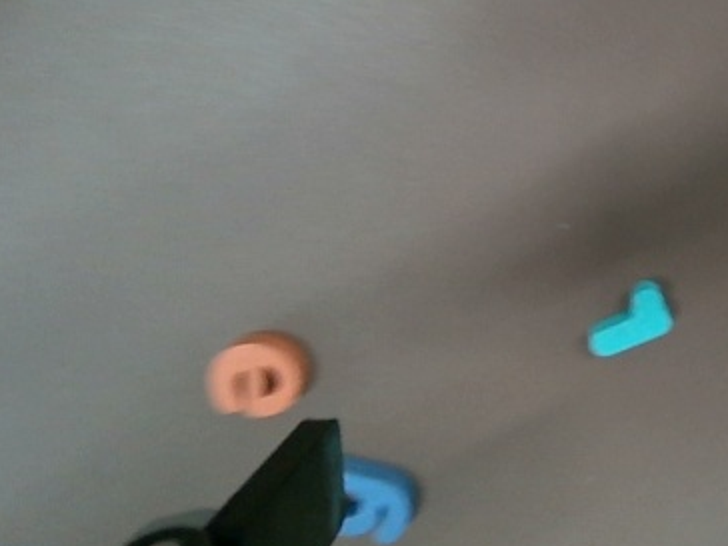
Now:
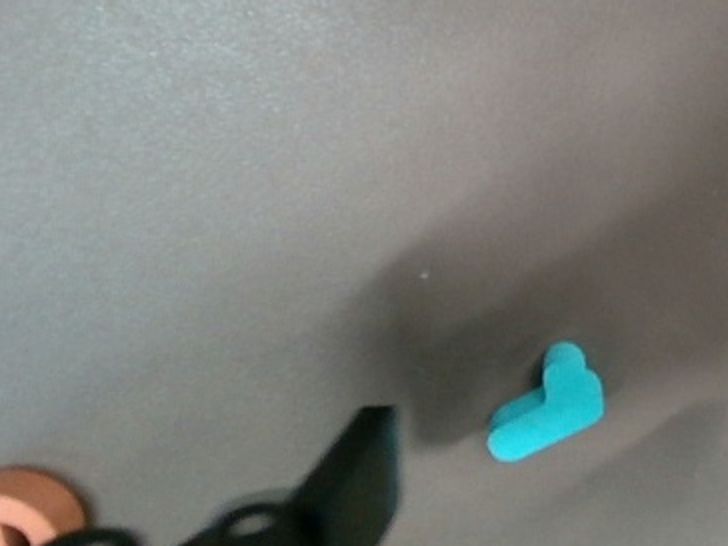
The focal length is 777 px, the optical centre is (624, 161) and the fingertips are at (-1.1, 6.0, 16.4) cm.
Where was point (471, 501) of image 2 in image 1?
[576, 383]
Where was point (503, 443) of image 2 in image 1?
[600, 344]
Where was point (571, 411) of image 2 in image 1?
[649, 322]
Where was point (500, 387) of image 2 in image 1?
[600, 305]
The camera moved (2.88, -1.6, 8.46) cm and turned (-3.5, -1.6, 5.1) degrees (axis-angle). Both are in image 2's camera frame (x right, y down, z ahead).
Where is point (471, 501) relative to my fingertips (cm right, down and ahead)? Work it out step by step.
In image 1: (576, 383)
Lens distortion: small
With the camera's turn undone = (576, 383) rotated by (3.5, 1.6, -5.1) degrees = (616, 335)
Disparity in y = 335 - 501 = -166 px
Pixels from centre = 335 - 161 = 174 px
Depth = (focal length × move down - pixels from centre × move ahead) / disparity = (777 × (-1.6) - 174 × 8.46) / (-166) = (-1243.2 - 1472.04) / (-166) = -2715.24 / (-166) = 16.4 cm
Right of the camera = (x - centre x) × depth / focal length = (471 - 624) × 16.4 / 777 = -3.2 cm
Down from the camera = (y - centre y) × depth / focal length = (501 - 161) × 16.4 / 777 = 7.2 cm
From the fingertips = (right, down, depth) - fingertips = (-3.2, 7.2, 16.4) - (-1.1, 6.0, 16.4) = (-2.1, 1.2, 0.0) cm
Between the fingers? maybe
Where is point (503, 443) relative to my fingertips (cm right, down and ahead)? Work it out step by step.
In image 1: (600, 344)
Lens distortion: small
With the camera's turn undone = (600, 344) rotated by (3.5, 1.6, -5.1) degrees = (636, 295)
Disparity in y = 295 - 443 = -148 px
Pixels from centre = 295 - 161 = 134 px
Depth = (focal length × move down - pixels from centre × move ahead) / disparity = (777 × (-1.6) - 134 × 8.46) / (-148) = (-1243.2 - 1133.64) / (-148) = -2376.84 / (-148) = 16.1 cm
Right of the camera = (x - centre x) × depth / focal length = (503 - 624) × 16.1 / 777 = -2.5 cm
Down from the camera = (y - centre y) × depth / focal length = (443 - 161) × 16.1 / 777 = 5.8 cm
From the fingertips = (right, down, depth) - fingertips = (-2.5, 5.8, 16.1) - (-1.1, 6.0, 16.4) = (-1.4, -0.2, -0.3) cm
Between the fingers? yes
